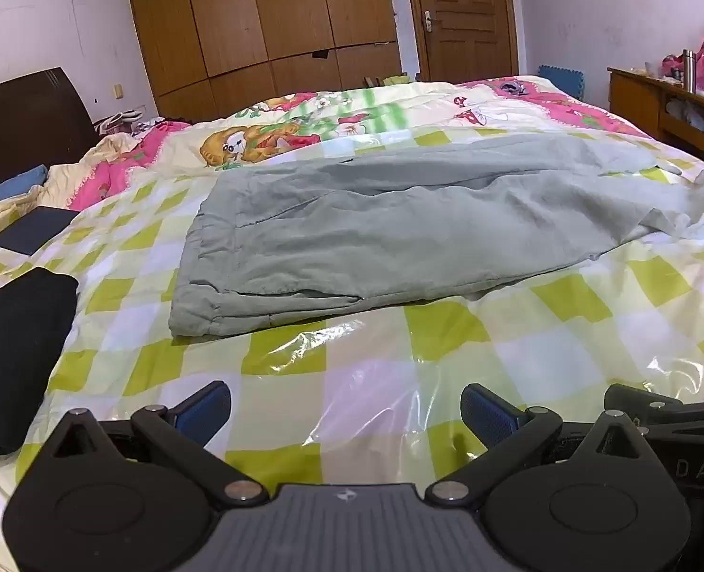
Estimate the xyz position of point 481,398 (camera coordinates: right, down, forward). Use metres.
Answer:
(0.048, 0.041, 0.117)

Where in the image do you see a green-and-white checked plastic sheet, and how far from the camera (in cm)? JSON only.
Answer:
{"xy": [508, 353], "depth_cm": 19.6}

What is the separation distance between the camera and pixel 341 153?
586 mm

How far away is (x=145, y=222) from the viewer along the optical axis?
45.8cm

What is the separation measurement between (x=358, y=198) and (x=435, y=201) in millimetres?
86

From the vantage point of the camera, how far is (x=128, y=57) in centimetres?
149.4

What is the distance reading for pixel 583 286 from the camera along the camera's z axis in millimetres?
238

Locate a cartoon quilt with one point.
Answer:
(295,122)

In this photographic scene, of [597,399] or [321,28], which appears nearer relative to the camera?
[597,399]

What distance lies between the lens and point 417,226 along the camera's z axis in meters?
0.333

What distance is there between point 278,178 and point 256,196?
0.132 ft

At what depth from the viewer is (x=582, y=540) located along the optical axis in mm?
36

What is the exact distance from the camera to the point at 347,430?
0.168 m

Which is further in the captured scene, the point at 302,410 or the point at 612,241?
the point at 612,241

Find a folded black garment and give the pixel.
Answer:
(6, 353)

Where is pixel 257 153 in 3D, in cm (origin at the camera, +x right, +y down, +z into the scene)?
(-19.1, -27.1, 65.7)

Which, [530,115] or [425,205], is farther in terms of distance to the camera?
[530,115]

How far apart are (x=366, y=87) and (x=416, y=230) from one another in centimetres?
207.6

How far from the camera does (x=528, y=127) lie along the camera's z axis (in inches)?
23.49

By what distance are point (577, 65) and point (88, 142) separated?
113.01 inches
